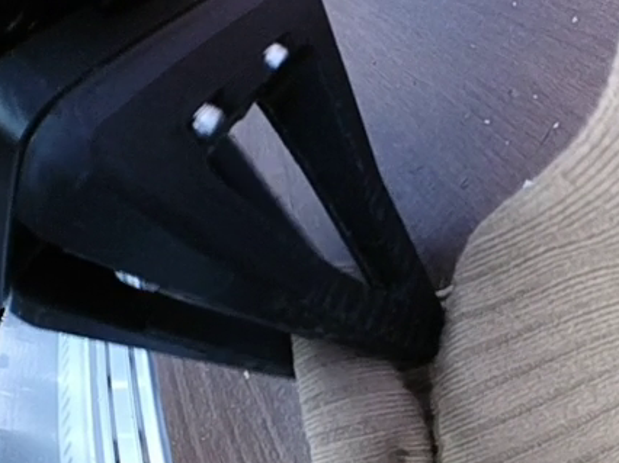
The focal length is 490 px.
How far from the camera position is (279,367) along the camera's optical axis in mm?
101

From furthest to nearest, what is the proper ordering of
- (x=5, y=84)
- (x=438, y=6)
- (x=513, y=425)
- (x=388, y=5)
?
(x=388, y=5) → (x=438, y=6) → (x=513, y=425) → (x=5, y=84)

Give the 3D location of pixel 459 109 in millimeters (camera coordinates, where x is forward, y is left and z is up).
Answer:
(123, -39, 33)

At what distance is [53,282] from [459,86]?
10.9 cm

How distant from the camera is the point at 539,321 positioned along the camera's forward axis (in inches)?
3.20

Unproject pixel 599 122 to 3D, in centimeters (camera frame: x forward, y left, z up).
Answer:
(8.3, -5.6, 2.2)

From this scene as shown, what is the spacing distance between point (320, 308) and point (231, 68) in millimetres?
38

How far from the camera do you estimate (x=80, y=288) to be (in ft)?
0.283

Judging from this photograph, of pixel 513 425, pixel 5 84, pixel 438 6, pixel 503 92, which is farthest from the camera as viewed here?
pixel 438 6

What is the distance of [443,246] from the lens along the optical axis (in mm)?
111

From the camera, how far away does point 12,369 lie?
498mm

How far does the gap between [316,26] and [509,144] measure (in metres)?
0.053

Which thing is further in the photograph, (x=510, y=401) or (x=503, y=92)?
(x=503, y=92)

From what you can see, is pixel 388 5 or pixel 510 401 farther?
pixel 388 5

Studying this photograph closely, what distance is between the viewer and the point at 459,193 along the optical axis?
11.3cm

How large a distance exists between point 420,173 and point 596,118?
0.164 feet

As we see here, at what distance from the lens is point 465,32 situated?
0.132 meters

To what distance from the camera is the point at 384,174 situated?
136mm

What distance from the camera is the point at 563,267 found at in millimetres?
81

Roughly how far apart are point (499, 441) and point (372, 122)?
3.99 inches

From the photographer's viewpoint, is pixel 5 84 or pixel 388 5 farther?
pixel 388 5

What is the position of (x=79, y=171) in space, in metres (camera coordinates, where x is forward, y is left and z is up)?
(0.049, 0.025, 0.007)

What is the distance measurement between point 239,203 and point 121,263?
0.058 feet
